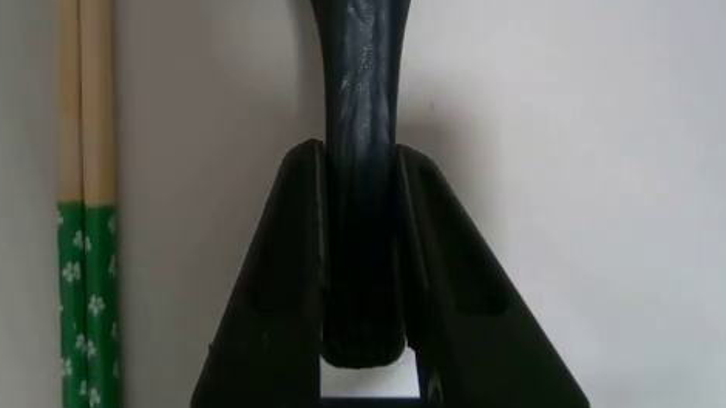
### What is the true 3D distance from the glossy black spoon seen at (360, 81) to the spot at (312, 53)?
27 millimetres

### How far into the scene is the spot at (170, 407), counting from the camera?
147 millimetres

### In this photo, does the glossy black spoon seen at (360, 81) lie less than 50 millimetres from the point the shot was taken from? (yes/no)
no

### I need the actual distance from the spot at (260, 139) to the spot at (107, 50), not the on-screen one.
47 millimetres

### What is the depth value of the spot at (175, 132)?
133 millimetres

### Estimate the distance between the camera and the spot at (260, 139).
137 millimetres

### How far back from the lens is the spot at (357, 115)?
117 millimetres

